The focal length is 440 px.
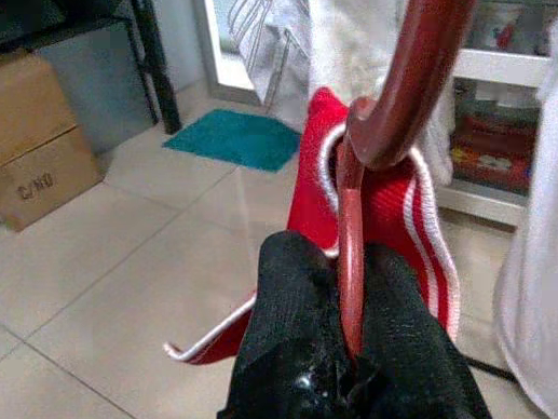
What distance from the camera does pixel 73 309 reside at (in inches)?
43.28

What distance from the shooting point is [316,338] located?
60 millimetres

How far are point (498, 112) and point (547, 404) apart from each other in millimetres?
708

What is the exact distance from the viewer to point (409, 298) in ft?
0.223

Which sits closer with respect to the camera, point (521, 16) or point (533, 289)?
point (533, 289)

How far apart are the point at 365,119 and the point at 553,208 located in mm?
615

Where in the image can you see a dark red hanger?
[408, 82]

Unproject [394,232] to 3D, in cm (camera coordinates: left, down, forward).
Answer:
(-2.5, 0.5, 9.4)

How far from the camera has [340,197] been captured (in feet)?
0.277

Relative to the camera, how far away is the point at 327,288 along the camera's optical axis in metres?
0.071

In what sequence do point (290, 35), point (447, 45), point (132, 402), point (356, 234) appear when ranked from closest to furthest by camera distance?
point (447, 45) < point (356, 234) < point (290, 35) < point (132, 402)

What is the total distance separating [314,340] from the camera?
6.0cm

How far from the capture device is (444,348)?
6.1cm

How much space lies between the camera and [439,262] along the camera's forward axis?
9.5cm

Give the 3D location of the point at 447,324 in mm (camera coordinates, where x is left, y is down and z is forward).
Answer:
(-39, 27, 100)

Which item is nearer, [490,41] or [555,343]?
[555,343]
